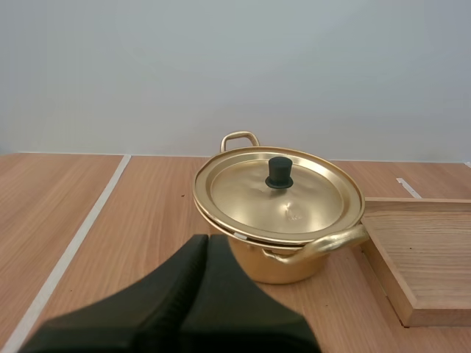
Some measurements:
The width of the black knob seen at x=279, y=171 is 2.1 cm.
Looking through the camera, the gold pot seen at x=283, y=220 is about 24.7 cm away.
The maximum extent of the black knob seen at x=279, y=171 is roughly 3.3 cm.
